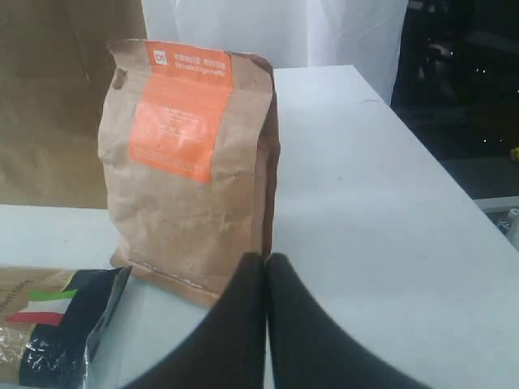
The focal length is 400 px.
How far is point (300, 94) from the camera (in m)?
0.631
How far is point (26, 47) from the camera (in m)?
0.317
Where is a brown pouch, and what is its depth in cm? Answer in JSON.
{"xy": [190, 139], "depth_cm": 26.5}
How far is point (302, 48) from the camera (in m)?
0.801
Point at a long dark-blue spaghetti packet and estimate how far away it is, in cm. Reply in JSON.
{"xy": [57, 311], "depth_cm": 29.4}
